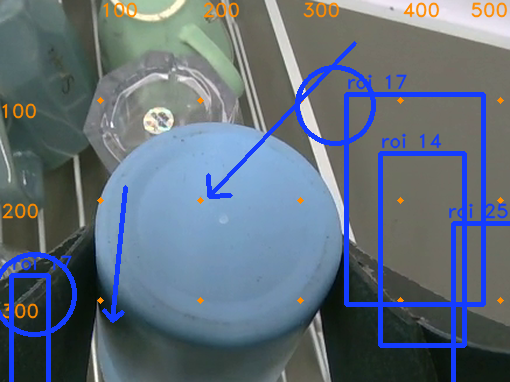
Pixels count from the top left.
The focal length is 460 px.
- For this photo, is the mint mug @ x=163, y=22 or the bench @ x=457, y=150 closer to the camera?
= mint mug
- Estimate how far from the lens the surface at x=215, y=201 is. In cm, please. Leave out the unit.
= 11.1
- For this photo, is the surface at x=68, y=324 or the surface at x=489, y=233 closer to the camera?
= surface at x=68, y=324
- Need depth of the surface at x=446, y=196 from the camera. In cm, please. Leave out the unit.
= 34.2
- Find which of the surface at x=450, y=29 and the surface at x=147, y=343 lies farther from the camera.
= surface at x=450, y=29
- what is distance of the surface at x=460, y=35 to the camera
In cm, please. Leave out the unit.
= 39.8
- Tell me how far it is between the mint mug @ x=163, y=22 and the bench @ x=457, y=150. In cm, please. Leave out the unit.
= 24.1
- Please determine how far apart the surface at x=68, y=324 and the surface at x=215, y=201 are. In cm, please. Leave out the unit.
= 4.3
